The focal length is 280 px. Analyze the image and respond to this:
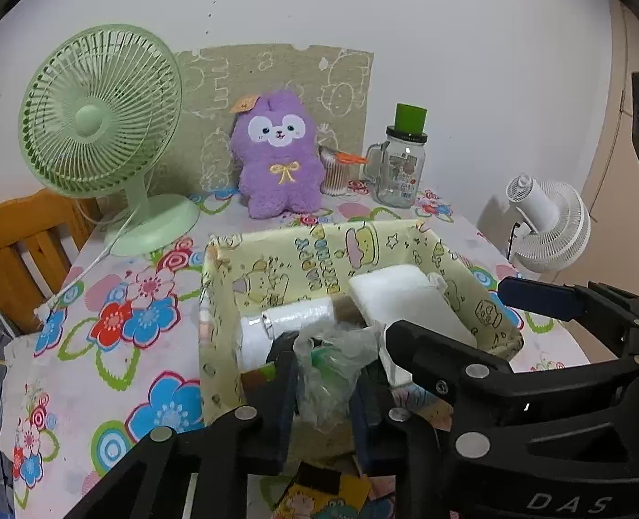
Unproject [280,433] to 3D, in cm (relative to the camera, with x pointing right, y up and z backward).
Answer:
(-1.1, -5.0, -6.8)

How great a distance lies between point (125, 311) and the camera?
0.264 m

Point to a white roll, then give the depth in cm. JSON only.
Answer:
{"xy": [288, 321], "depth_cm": 24.1}

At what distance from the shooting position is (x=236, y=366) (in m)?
0.168

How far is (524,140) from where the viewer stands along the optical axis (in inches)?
24.51

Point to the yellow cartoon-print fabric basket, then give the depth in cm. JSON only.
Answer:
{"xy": [316, 262], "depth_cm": 24.1}

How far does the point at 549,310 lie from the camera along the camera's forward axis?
0.115 meters

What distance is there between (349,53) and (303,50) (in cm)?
8.6

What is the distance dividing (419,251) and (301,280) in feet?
0.373

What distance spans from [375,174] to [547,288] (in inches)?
15.98

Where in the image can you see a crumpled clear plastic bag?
(331, 371)

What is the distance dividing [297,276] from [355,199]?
301mm

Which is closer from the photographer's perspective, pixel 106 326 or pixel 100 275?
pixel 106 326

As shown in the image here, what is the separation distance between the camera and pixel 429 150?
587 millimetres

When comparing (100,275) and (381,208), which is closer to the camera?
(100,275)

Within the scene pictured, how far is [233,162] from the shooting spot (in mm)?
495

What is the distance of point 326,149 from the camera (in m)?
0.505

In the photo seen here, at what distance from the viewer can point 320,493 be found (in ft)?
0.422

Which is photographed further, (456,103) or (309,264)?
(456,103)

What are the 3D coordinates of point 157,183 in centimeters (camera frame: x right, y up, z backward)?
(-31.5, 15.7, -46.8)
